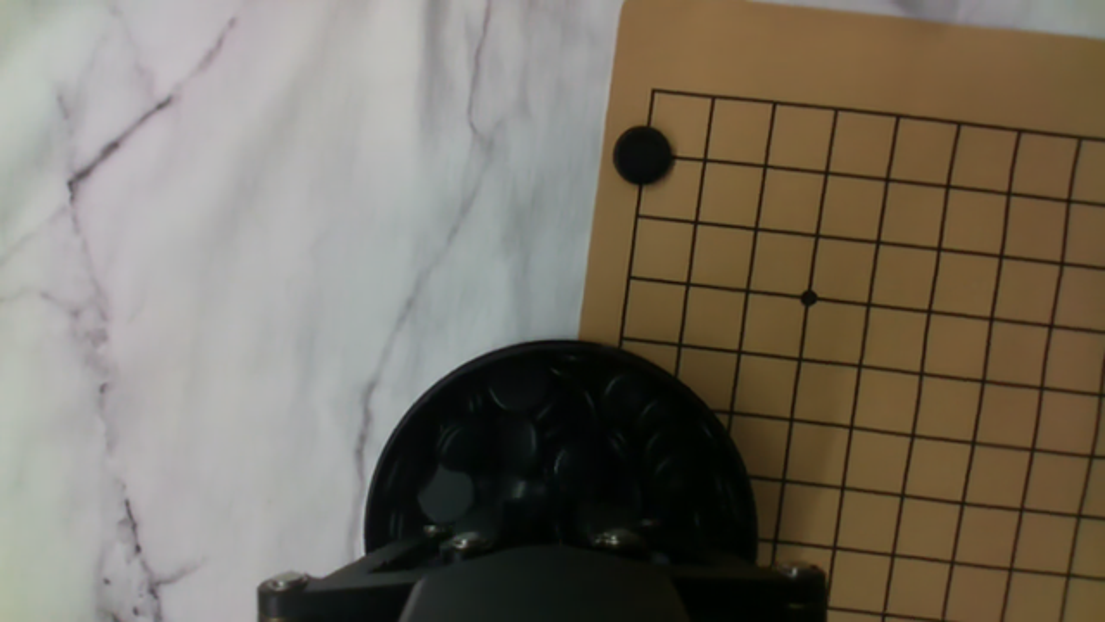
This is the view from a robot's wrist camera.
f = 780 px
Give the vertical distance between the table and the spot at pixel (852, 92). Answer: Its height is 0.0 cm.
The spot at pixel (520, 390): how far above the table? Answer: Its height is 3.8 cm.
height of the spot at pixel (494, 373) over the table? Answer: Its height is 3.8 cm.
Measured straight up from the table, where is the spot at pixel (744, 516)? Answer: Its height is 4.4 cm.
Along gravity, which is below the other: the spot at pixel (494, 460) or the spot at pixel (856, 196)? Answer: It's the spot at pixel (856, 196).
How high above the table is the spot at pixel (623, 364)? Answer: It's 3.9 cm up.
